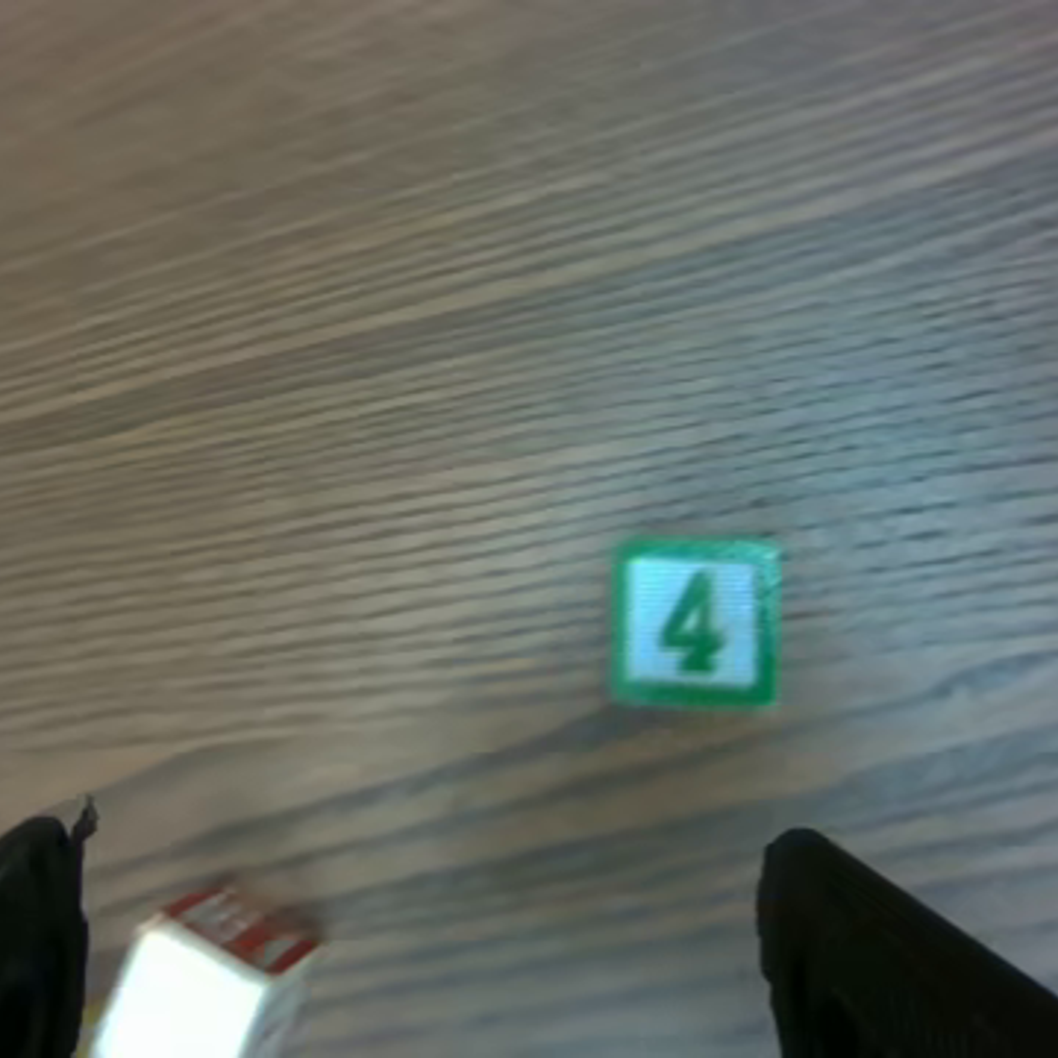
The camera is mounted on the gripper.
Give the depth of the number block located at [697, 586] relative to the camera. Approximately 171 mm
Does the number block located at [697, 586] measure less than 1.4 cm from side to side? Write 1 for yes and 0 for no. 0
